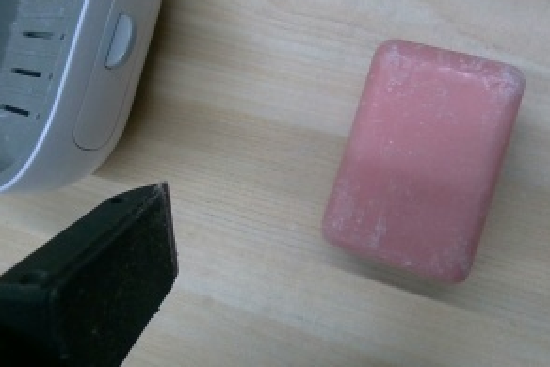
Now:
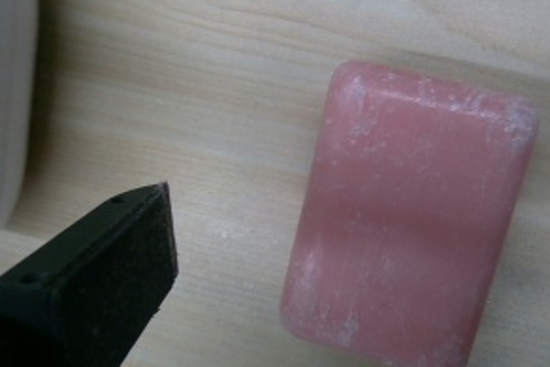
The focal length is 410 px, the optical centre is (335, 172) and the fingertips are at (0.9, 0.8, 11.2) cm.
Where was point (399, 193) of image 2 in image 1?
[422, 126]
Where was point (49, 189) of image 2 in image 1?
[139, 143]
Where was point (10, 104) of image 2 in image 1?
[138, 59]
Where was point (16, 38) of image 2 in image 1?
[150, 15]
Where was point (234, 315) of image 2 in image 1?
[277, 251]
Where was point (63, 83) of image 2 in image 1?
[163, 63]
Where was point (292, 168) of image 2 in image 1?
[335, 131]
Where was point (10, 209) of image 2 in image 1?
[113, 147]
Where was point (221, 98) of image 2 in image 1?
[284, 77]
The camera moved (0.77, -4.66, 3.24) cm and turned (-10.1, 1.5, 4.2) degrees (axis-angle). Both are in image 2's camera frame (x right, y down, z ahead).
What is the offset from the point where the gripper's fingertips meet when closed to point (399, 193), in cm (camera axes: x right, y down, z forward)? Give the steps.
Match in image 1: (422, 126)
Lens distortion: small
With the camera's turn undone = (422, 126) rotated by (10.1, -1.5, -4.2) degrees = (407, 45)
Parallax in y = 45 - 193 = -148 px
Pixels from centre = 45 - 172 = -127 px
Depth = (focal length · move down - pixels from centre · move ahead) / parallax = (410 · (-4.66) - (-127) · 3.24) / (-148) = (-1910.6 - (-411.48)) / (-148) = -1499.12 / (-148) = 10.1 cm
Right of the camera = (x - centre x) · depth / focal length = (399 - 335) · 10.1 / 410 = 1.6 cm
Down from the camera = (y - centre y) · depth / focal length = (193 - 172) · 10.1 / 410 = 0.5 cm
From the fingertips = (right, down, depth) - fingertips = (1.6, 0.5, 10.1) - (0.9, 0.8, 11.2) = (0.7, -0.3, -1.1) cm
Would the fingertips close on that exact spot? yes
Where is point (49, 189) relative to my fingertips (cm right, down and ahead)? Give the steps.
Match in image 1: (139, 143)
Lens distortion: small
With the camera's turn undone = (139, 143) rotated by (10.1, -1.5, -4.2) degrees = (116, 83)
Parallax in y = 83 - 189 = -106 px
Pixels from centre = 83 - 172 = -89 px
Depth = (focal length · move down - pixels from centre · move ahead) / parallax = (410 · (-4.66) - (-89) · 3.24) / (-106) = (-1910.6 - (-288.36)) / (-106) = -1622.24 / (-106) = 15.3 cm
Right of the camera = (x - centre x) · depth / focal length = (49 - 335) · 15.3 / 410 = -10.7 cm
Down from the camera = (y - centre y) · depth / focal length = (189 - 172) · 15.3 / 410 = 0.6 cm
From the fingertips = (right, down, depth) - fingertips = (-10.7, 0.6, 15.3) - (0.9, 0.8, 11.2) = (-11.6, -0.2, 4.1) cm
Would the fingertips close on that exact spot? no
